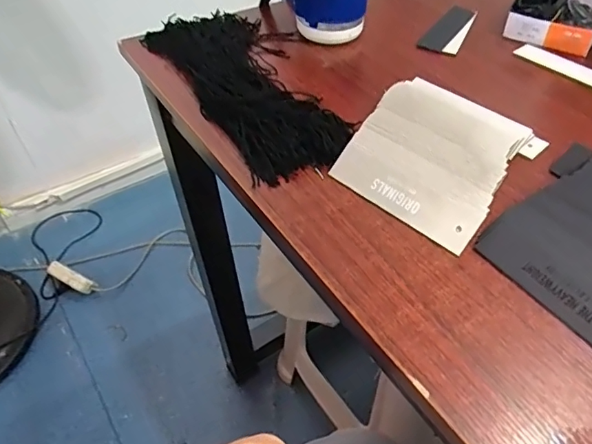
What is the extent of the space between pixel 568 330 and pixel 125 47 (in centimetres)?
50.9

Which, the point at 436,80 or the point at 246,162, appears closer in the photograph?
the point at 246,162

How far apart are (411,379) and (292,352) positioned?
0.765m

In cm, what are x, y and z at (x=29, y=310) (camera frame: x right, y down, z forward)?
(-60.7, 20.2, 117.6)

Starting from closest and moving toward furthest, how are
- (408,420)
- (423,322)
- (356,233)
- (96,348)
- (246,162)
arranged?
1. (423,322)
2. (356,233)
3. (246,162)
4. (408,420)
5. (96,348)

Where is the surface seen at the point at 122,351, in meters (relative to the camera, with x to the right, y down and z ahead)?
(-0.401, 0.300, 1.178)

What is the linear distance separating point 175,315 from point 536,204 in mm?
1017

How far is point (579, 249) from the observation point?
1.059ft

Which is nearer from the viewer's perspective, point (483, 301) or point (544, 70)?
point (483, 301)

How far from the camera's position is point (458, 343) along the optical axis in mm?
292

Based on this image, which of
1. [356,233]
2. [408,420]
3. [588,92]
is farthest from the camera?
[408,420]

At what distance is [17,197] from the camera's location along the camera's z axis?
137.6 centimetres

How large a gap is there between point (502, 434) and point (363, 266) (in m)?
0.131

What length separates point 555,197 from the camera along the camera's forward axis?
35.1 centimetres

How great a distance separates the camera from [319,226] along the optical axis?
14.21 inches

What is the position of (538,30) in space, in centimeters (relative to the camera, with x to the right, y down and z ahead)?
(28.3, -22.3, 55.6)

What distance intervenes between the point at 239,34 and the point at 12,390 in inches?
38.00

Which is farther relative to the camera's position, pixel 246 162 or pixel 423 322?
pixel 246 162

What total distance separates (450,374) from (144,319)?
1048 mm

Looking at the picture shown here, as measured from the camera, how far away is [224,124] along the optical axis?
1.441 feet

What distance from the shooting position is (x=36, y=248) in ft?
4.560

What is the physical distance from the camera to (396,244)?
1.147 feet

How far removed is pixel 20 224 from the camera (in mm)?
1405
